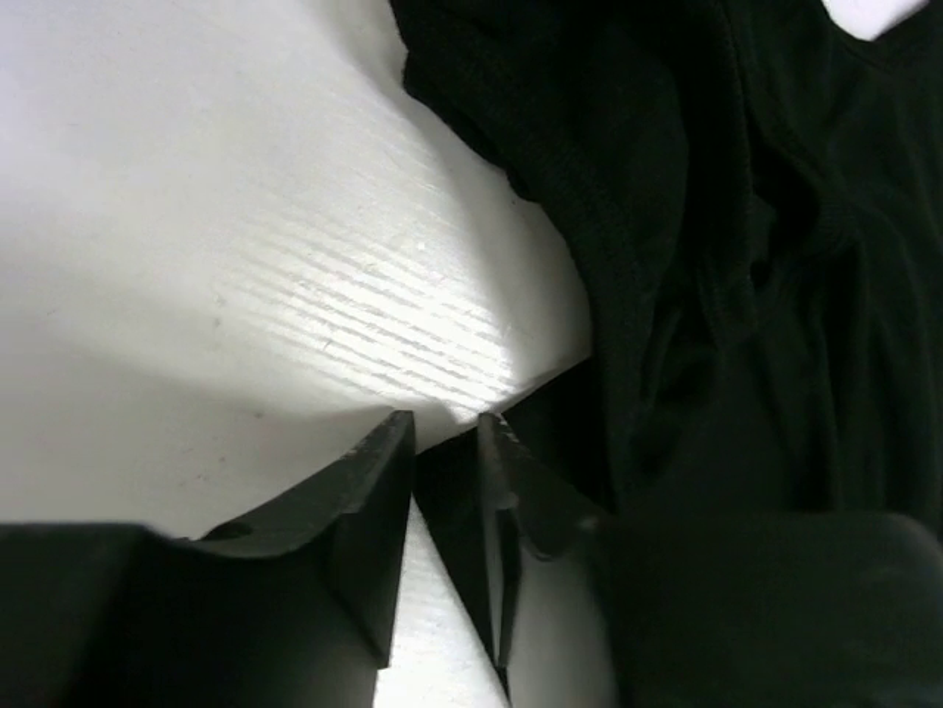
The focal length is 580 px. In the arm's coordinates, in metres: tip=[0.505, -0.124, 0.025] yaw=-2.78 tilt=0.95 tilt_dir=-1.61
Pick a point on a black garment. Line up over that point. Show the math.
Black garment: at (731, 158)
Going straight down, the gripper lands at: (427, 421)
Offset right in the picture ≈ 0.058 m
Offset up in the picture ≈ 0.066 m
Picture right, in the arm's axes = (cos(yaw), sin(yaw)) = (cos(-2.78), sin(-2.78)) = (-0.935, -0.354)
Picture up, in the arm's axes = (-sin(yaw), cos(yaw)) = (0.354, -0.935)
Move = offset right × picture right + offset up × picture up = 0.058 × (-0.935, -0.354) + 0.066 × (0.354, -0.935) = (-0.031, -0.082) m
Goal = tip + move = (0.505, -0.124) + (-0.031, -0.082) = (0.474, -0.206) m
Distance to move = √((-0.031)² + (-0.082)²) = 0.088 m
Lined up before moving (within 0.02 m)? 0.088 ≥ 0.02, so no
